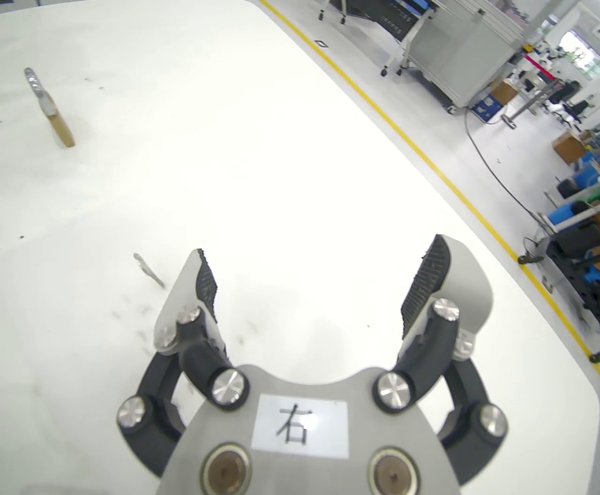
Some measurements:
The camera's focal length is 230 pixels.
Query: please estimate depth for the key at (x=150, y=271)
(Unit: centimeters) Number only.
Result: 17.2
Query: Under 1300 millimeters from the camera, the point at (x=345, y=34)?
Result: Nope
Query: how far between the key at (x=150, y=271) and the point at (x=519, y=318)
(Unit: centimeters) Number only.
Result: 44.2
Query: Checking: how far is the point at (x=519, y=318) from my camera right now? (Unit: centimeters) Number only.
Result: 29.0
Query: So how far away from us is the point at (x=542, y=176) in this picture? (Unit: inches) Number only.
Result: 106.9
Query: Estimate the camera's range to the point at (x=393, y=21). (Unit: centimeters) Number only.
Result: 232.7
